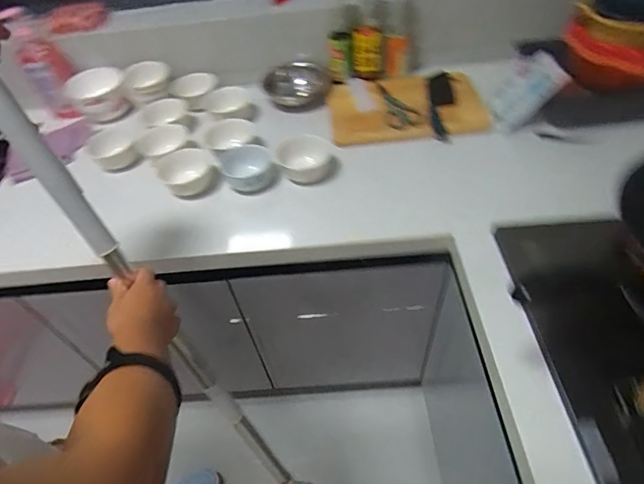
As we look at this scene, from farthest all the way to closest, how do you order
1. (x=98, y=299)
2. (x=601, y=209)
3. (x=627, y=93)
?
(x=98, y=299) > (x=627, y=93) > (x=601, y=209)

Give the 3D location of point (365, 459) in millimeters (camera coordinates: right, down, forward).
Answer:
(128, 638, 1224)

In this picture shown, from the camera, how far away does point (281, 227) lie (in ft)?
2.866

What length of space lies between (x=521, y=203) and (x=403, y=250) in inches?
10.16

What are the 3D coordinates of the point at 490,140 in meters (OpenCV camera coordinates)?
(0.356, -0.215, 0.896)

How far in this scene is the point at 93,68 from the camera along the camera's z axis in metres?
1.028

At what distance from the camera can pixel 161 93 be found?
3.362 feet

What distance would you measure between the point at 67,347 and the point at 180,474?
1.568ft

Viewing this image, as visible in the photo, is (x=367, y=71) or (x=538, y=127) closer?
(x=538, y=127)

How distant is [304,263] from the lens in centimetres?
79.6

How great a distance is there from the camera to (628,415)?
536 millimetres

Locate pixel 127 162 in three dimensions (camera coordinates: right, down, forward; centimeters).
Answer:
(-42.3, -17.2, 90.0)

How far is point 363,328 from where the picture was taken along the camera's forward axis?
1189 millimetres

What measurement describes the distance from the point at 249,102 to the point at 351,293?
0.565m

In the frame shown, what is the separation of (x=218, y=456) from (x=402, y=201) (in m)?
0.890

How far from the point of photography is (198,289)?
1097 mm

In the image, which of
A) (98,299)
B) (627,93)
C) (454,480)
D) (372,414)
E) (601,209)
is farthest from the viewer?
(372,414)

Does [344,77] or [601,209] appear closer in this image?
[601,209]

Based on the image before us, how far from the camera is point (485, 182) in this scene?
33.79 inches

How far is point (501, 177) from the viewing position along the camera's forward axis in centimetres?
85.0

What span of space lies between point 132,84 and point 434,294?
92.4cm

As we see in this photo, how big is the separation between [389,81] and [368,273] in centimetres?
47.8
